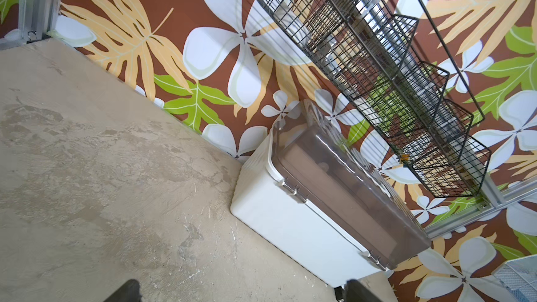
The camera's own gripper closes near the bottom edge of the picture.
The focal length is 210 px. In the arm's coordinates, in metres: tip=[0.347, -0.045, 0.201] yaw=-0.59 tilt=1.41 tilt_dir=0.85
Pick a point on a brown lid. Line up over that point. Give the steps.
Brown lid: at (322, 166)
Spot straight below the gripper: below the image
Gap right in the image ≈ 0.159 m
Gap up in the image ≈ 0.219 m
Image right, in the arm's axes = (cos(yaw), sin(yaw)) = (cos(-0.59), sin(-0.59)) = (0.831, -0.556)
Image up, in the arm's axes = (-sin(yaw), cos(yaw)) = (0.556, 0.831)
Move = gap right · image right + gap up · image up = 0.159 · (0.831, -0.556) + 0.219 · (0.556, 0.831) = (0.254, 0.094) m
Target = tip + move = (0.347, -0.045) + (0.254, 0.094) = (0.601, 0.049) m
Length of the move = √(0.254² + 0.094²) = 0.271 m
Already lined up (within 0.02 m)? 0.271 ≥ 0.02, so no
